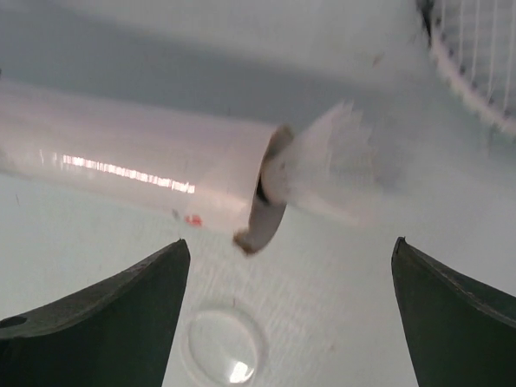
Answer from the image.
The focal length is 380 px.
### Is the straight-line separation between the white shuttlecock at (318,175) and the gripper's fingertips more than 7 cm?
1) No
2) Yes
1) No

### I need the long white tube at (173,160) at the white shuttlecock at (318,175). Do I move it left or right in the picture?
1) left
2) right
2) right

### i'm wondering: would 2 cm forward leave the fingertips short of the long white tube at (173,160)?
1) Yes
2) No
1) Yes

